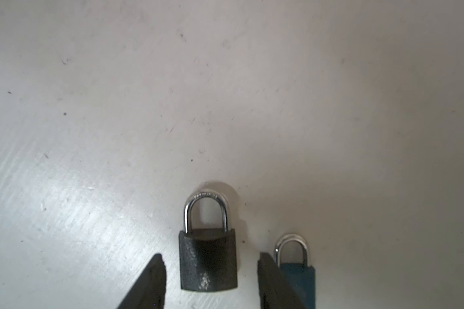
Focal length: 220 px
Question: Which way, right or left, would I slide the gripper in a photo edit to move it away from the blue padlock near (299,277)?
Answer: left

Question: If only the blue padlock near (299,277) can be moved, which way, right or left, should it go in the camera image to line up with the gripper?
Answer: left

